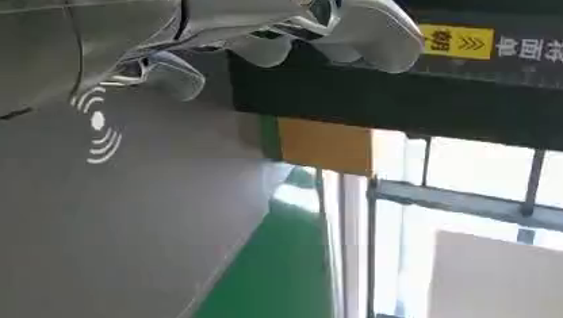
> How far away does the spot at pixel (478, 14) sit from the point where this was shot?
370 millimeters
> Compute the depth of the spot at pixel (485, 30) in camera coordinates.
372 millimeters
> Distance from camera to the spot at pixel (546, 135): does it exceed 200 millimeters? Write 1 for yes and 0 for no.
1
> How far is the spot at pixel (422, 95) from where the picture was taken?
404 millimeters
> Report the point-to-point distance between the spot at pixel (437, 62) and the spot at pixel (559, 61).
74 millimeters
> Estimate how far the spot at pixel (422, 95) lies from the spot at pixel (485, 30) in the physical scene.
58 millimeters
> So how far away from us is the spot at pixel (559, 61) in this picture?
360 millimeters
